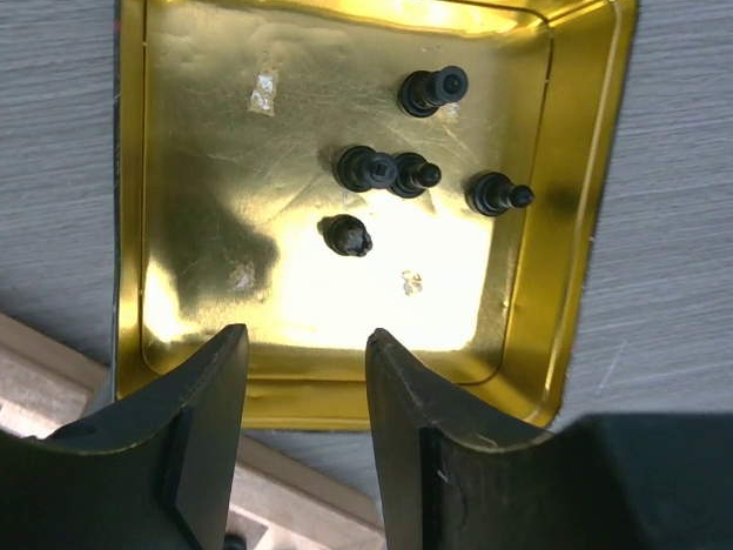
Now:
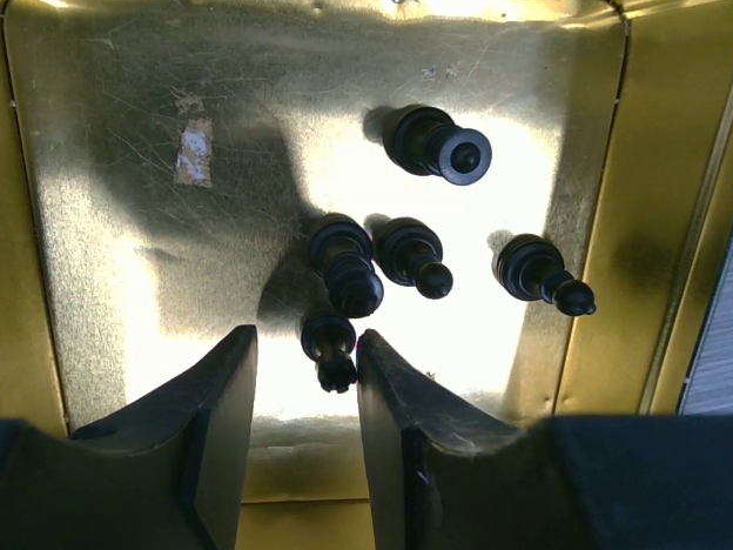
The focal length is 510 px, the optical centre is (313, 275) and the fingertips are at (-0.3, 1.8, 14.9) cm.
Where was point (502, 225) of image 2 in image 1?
[471, 162]
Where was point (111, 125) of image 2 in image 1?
[208, 66]
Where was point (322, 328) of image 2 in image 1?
[341, 225]
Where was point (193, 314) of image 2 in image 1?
[245, 207]
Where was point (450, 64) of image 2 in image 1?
[439, 45]
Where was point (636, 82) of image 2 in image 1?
[557, 67]
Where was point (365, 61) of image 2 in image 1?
[384, 41]
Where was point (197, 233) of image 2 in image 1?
[259, 149]
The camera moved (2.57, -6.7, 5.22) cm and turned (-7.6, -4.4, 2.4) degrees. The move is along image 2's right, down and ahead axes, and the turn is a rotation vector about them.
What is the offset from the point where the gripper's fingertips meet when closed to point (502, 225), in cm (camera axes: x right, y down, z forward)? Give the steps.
In image 1: (471, 162)
Lens distortion: small
Corrected for the turn = (471, 162) rotated by (7.6, 4.4, -2.4) degrees = (516, 76)
Parallax in y = 76 - 225 = -149 px
Pixels from centre = 76 - 275 = -199 px
Depth = (focal length * move down - pixels from centre * move ahead) / parallax = (510 * (-6.7) - (-199) * 5.22) / (-149) = (-3417 - (-1038.78)) / (-149) = -2378.22 / (-149) = 16.0 cm
Right of the camera = (x - centre x) * depth / focal length = (502 - 313) * 16.0 / 510 = 5.9 cm
Down from the camera = (y - centre y) * depth / focal length = (225 - 275) * 16.0 / 510 = -1.6 cm
Offset = (right, down, depth) - fingertips = (5.9, -1.6, 16.0) - (-0.3, 1.8, 14.9) = (6.2, -3.4, 1.1) cm
Would the fingertips close on that exact spot? no
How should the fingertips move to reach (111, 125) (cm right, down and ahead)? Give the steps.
In image 1: (208, 66)
Lens distortion: small
Corrected for the turn = (208, 66) rotated by (7.6, 4.4, -2.4) degrees = (232, -10)
Parallax in y = -10 - 125 = -135 px
Pixels from centre = -10 - 275 = -285 px
Depth = (focal length * move down - pixels from centre * move ahead) / parallax = (510 * (-6.7) - (-285) * 5.22) / (-135) = (-3417 - (-1487.7)) / (-135) = -1929.3 / (-135) = 14.3 cm
Right of the camera = (x - centre x) * depth / focal length = (111 - 313) * 14.3 / 510 = -5.7 cm
Down from the camera = (y - centre y) * depth / focal length = (125 - 275) * 14.3 / 510 = -4.2 cm
Offset = (right, down, depth) - fingertips = (-5.7, -4.2, 14.3) - (-0.3, 1.8, 14.9) = (-5.4, -6.0, -0.6) cm
Would the fingertips close on that exact spot? no
